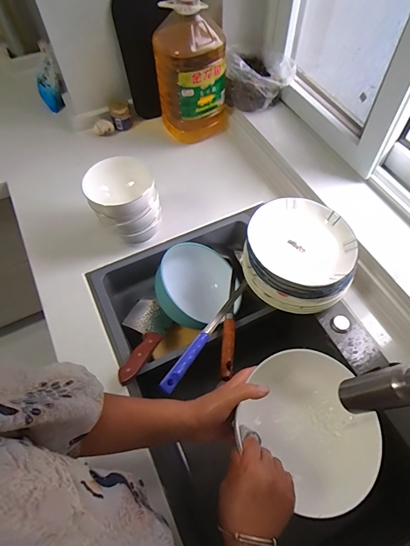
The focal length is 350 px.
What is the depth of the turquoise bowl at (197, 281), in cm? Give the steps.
Opposite edges: (191, 241), (191, 329)
Actual span ≈ 17.5 cm
Span in pixels = 329 − 241 = 88 px
Depth = focal length × actual span / span in pixels = 350 × 17.5 / 88 = 69.6 cm
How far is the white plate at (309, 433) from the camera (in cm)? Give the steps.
Opposite edges: (308, 349), (308, 518)
Actual span ≈ 25.1 cm
Span in pixels = 518 − 349 = 169 px
Depth = focal length × actual span / span in pixels = 350 × 25.1 / 169 = 52.0 cm
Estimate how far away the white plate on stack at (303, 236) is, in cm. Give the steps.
Opposite edges: (247, 241), (357, 241)
Actual span ≈ 20.2 cm
Span in pixels = 357 − 247 = 110 px
Depth = focal length × actual span / span in pixels = 350 × 20.2 / 110 = 64.3 cm
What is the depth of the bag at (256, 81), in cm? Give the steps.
Opposite edges: (226, 75), (295, 75)
Actual span ≈ 17.5 cm
Span in pixels = 295 − 226 = 69 px
Depth = focal length × actual span / span in pixels = 350 × 17.5 / 69 = 88.8 cm
